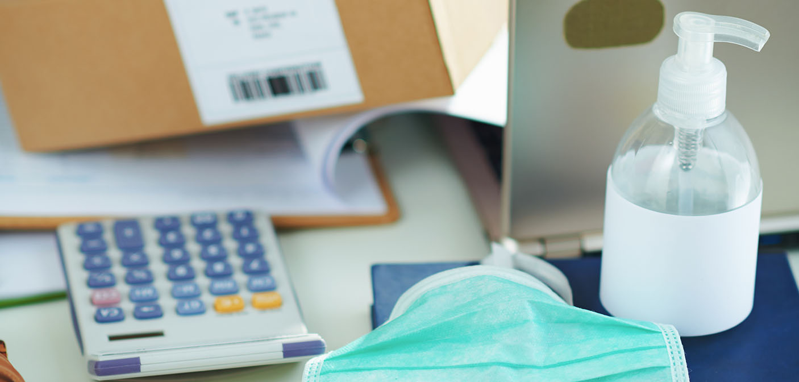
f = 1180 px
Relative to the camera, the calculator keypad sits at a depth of 0.649 metres.
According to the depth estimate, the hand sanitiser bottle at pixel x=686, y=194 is 0.549 metres from the camera.
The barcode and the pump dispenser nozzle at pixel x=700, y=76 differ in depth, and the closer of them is the pump dispenser nozzle.
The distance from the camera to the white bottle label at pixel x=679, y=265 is 0.542 metres.
